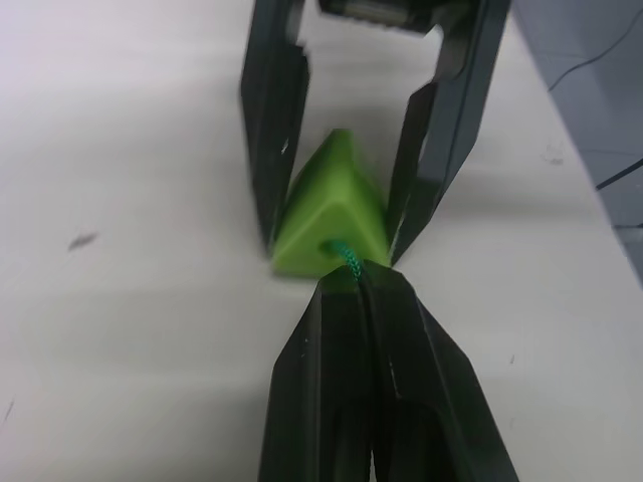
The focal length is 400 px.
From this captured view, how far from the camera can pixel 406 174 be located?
0.341 ft

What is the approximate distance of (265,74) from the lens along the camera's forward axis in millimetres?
98

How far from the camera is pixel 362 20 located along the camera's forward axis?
12.6 cm

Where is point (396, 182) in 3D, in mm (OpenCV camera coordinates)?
(21, -16, 112)

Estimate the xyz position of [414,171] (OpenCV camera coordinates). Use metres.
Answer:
(0.023, -0.017, 0.098)

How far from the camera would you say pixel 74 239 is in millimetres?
128

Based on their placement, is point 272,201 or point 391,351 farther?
point 272,201

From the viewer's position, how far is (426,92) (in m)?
0.10

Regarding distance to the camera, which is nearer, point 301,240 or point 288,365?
point 288,365

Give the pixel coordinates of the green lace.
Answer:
(351,260)

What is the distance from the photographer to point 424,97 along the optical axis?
0.10m

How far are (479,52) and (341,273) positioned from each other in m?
0.06

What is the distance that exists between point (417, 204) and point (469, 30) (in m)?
0.04

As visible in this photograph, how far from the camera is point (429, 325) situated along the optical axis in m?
0.07

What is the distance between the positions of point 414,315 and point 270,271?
0.200ft

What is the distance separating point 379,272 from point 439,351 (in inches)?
0.90

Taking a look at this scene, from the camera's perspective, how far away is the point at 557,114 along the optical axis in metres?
0.16
